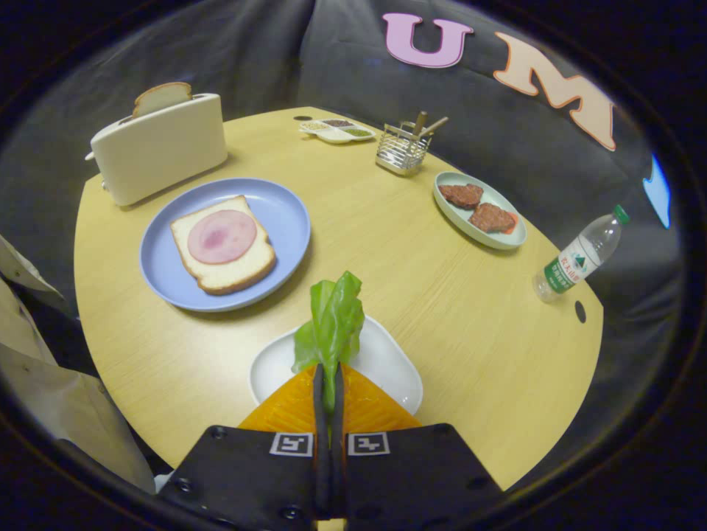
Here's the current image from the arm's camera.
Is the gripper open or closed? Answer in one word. Closed
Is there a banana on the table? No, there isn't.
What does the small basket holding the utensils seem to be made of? Metal wire
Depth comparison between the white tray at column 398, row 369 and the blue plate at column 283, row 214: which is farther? blue plate
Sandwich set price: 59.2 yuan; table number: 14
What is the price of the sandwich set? 59.2 yuan
